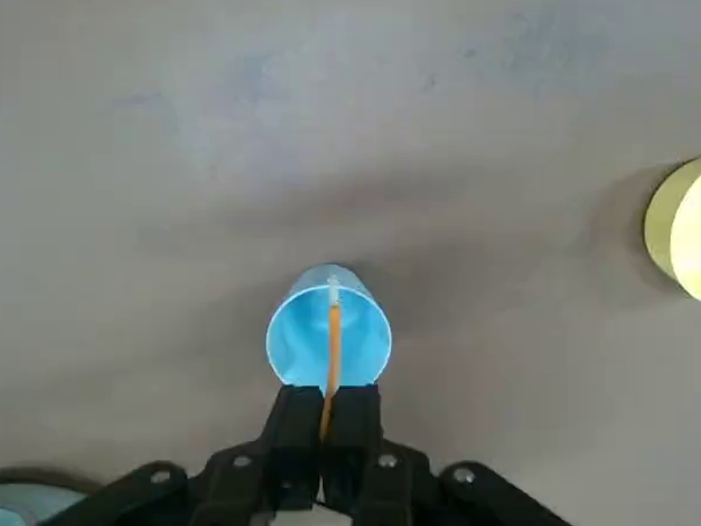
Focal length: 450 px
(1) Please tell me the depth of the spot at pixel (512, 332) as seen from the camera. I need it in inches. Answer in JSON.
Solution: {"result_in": 14.6}
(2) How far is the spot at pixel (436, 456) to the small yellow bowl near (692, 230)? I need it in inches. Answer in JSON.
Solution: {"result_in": 11.2}
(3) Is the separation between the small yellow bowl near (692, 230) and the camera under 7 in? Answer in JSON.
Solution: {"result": false}
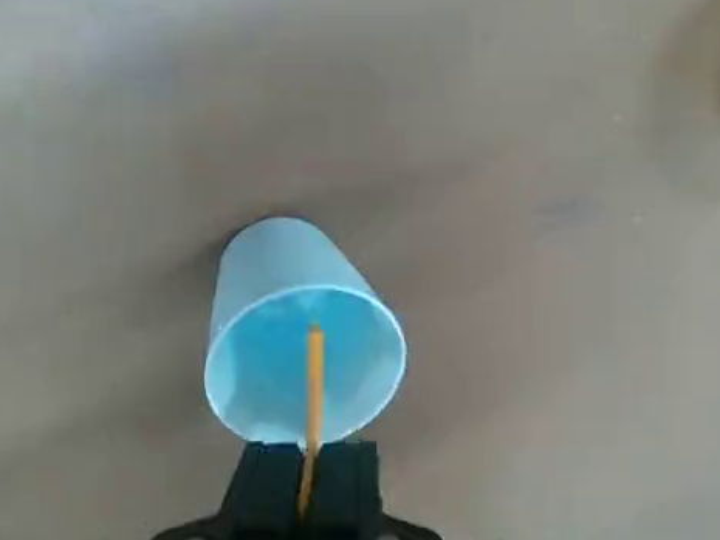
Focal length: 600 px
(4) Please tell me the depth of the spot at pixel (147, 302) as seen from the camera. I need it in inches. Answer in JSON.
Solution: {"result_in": 11.2}
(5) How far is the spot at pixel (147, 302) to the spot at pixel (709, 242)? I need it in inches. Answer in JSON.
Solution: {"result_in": 12.4}
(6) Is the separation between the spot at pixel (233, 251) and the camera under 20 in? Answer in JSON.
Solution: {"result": true}
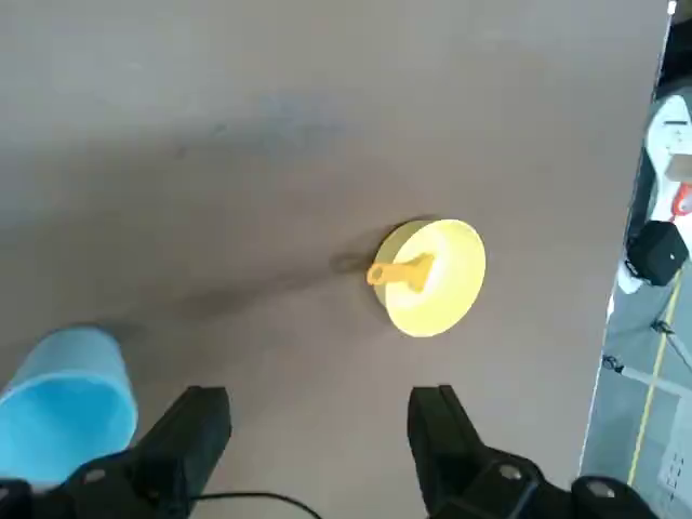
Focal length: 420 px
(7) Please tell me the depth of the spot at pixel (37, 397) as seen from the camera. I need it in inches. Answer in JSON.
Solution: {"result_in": 11.5}
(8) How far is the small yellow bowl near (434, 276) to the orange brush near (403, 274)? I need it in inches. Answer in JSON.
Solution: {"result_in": 2.6}
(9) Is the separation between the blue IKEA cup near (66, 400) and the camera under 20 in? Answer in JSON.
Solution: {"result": true}
